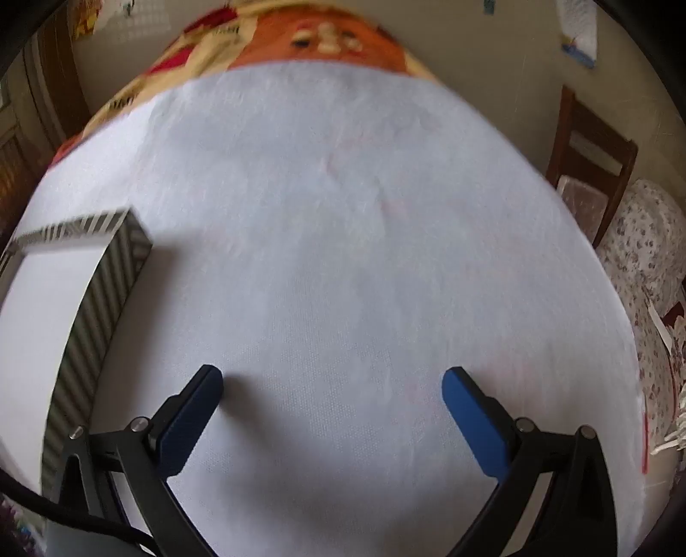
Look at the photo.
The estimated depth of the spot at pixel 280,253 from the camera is 15.8 cm.
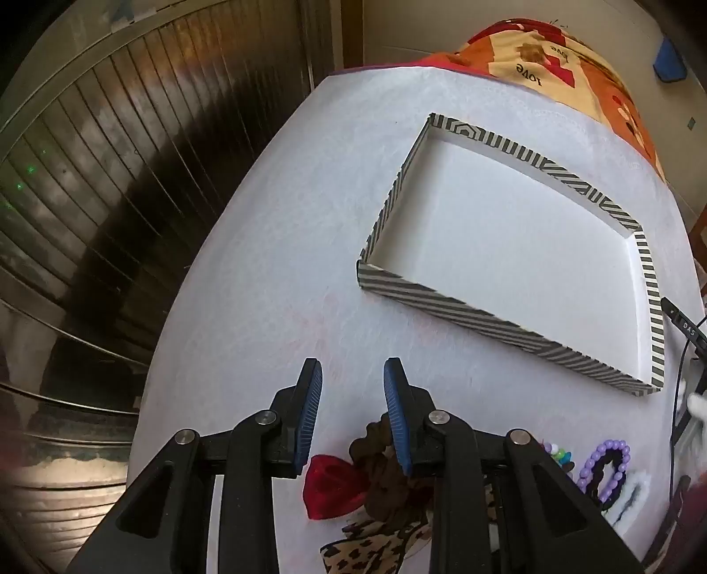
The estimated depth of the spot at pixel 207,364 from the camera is 17.6 cm.
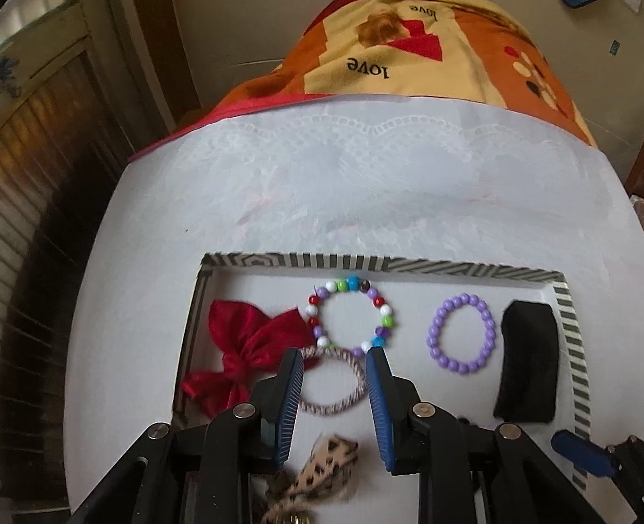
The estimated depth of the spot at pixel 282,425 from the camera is 7.2 cm.
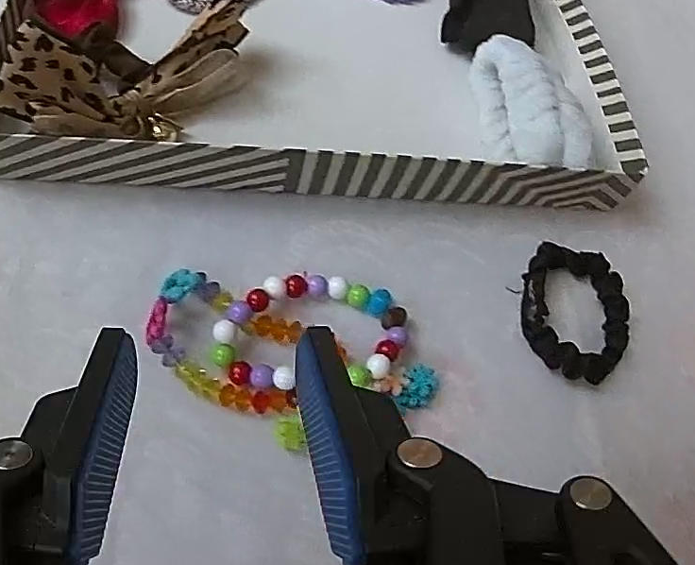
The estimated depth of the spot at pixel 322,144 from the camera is 27.5 cm.
